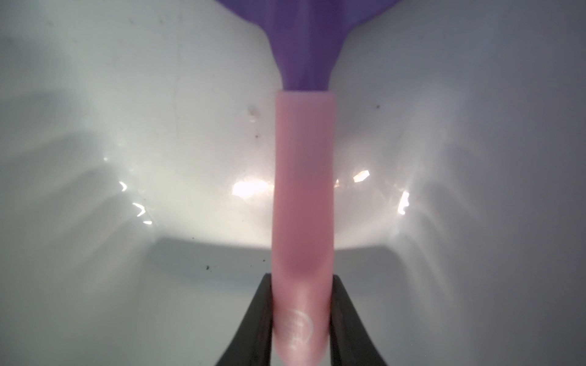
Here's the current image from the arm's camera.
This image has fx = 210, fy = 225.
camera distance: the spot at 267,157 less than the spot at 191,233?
yes

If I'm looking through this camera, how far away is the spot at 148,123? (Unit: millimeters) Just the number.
81

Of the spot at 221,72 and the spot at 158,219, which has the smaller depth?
spot at 221,72

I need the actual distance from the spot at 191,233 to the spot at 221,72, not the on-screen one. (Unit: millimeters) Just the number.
85

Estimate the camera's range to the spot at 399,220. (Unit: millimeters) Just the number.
97

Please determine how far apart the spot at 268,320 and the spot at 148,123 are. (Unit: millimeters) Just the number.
85

